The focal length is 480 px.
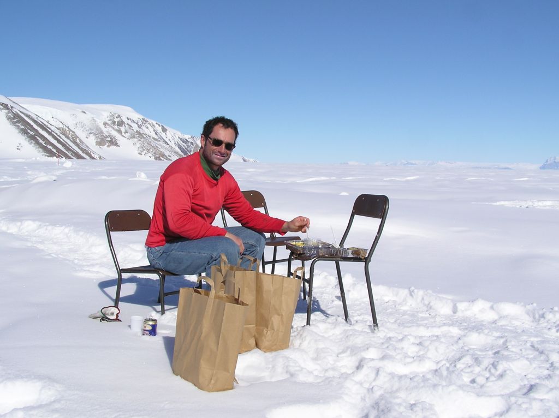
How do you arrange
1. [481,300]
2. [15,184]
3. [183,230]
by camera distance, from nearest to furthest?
[183,230], [481,300], [15,184]

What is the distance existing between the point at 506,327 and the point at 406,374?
1.31 metres

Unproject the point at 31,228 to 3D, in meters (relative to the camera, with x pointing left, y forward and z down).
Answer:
(4.09, 7.91, 0.32)

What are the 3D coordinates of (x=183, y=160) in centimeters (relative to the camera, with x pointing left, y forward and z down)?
(64, 323, -33)

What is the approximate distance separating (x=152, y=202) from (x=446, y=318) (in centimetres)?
786

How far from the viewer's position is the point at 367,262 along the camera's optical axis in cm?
328

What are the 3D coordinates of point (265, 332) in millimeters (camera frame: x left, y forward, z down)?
(83, 2748, 705)

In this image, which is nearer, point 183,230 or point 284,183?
point 183,230

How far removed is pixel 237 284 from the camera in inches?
103

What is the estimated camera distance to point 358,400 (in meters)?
2.30

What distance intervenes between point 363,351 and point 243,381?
814 mm

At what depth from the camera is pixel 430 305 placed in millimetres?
4035

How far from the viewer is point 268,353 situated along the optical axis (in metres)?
2.78

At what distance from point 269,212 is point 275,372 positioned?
675 cm

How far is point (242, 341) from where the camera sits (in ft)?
8.84

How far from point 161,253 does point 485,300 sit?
2.69 metres

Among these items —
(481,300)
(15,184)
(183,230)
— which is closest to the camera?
(183,230)

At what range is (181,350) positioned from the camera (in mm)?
2363

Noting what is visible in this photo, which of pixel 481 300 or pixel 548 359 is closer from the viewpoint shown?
pixel 548 359

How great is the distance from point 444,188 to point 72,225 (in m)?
12.1

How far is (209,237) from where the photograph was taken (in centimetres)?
316

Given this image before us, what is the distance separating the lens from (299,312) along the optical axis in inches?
151
